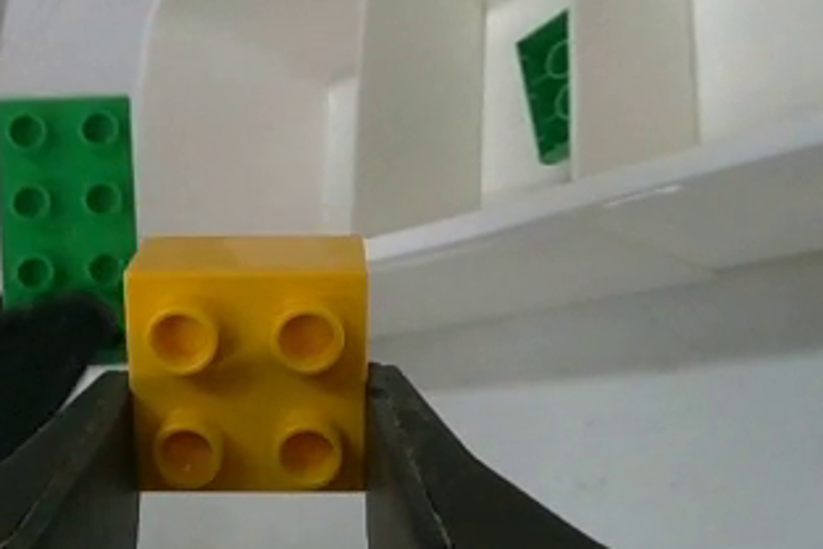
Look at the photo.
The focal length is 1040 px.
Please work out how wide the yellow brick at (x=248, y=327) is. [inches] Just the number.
1.2
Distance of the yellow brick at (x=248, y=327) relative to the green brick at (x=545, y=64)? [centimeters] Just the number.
23.2
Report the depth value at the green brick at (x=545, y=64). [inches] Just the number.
13.2
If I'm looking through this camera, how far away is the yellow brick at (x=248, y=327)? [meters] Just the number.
0.133
